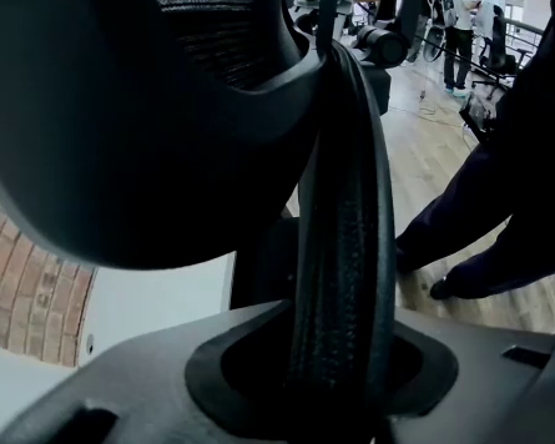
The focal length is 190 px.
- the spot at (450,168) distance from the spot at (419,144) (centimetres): 35.9
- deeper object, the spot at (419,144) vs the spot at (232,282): spot at (419,144)
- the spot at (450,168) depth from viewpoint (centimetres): 98.3
